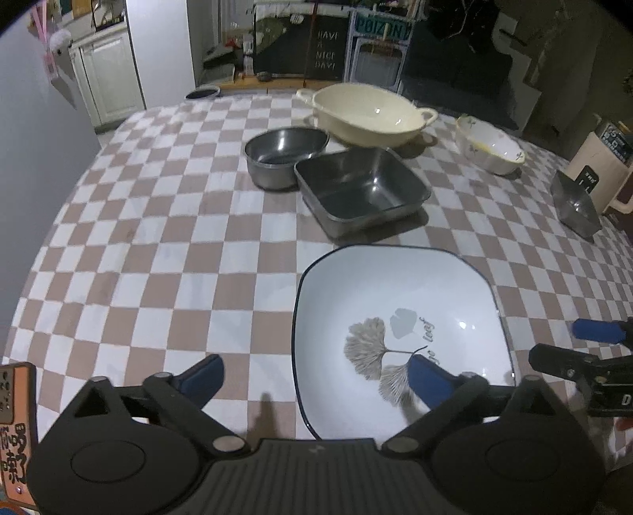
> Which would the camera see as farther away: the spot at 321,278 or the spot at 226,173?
It's the spot at 226,173.
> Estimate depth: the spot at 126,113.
Somewhere near 1.603 m.
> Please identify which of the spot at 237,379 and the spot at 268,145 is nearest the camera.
Looks like the spot at 237,379.
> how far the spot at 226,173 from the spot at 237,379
Best guess: 0.260 m.
